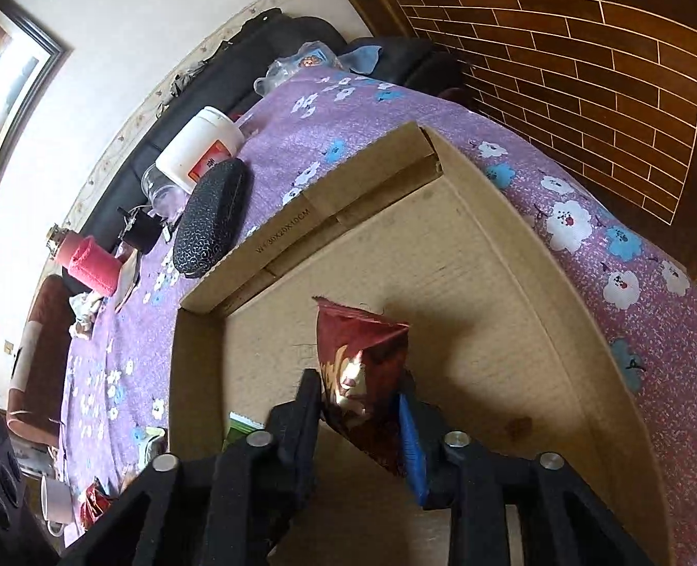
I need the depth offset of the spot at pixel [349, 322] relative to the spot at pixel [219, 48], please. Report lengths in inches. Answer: Approx. -38.8 in.
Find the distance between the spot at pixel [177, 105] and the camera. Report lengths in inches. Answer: Approx. 43.8 in.
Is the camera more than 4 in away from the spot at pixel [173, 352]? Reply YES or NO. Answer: YES.
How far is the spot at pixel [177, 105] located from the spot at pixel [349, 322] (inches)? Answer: Approx. 59.4 in.
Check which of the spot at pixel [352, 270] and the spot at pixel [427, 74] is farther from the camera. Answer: The spot at pixel [427, 74].
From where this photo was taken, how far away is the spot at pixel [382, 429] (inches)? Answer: Approx. 4.1 in.
